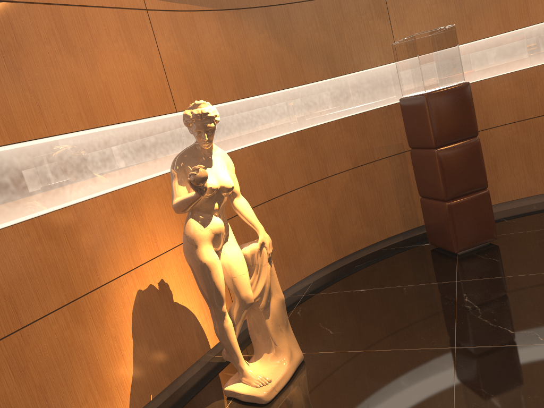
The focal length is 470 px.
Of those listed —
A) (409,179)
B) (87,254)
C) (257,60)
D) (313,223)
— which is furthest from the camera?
(409,179)

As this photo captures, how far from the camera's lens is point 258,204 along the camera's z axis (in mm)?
4131

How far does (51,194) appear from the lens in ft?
8.65

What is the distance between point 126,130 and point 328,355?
203cm

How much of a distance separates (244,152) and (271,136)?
1.19ft

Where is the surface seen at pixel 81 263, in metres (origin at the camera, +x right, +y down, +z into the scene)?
(-1.11, 0.35, 2.73)

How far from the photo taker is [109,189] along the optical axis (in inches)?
116

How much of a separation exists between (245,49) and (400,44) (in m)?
1.38

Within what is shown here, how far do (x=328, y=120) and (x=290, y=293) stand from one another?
1.71 meters

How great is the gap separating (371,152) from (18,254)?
3446mm

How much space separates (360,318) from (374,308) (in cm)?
18

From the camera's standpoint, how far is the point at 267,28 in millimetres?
4242

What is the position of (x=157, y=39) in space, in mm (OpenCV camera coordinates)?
(-834, -1201, 3430)

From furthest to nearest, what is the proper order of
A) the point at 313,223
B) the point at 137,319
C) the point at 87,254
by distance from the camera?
the point at 313,223, the point at 137,319, the point at 87,254

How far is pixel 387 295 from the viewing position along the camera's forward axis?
12.7 feet

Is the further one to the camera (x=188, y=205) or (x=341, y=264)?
(x=341, y=264)

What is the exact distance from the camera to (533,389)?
2376 millimetres

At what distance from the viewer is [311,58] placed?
14.8 feet

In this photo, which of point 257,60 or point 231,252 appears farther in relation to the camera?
point 257,60

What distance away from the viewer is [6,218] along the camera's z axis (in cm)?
242

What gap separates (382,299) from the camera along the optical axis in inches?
151

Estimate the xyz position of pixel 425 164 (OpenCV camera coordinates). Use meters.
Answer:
(1.40, -0.36, 4.30)

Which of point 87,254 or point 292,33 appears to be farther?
point 292,33
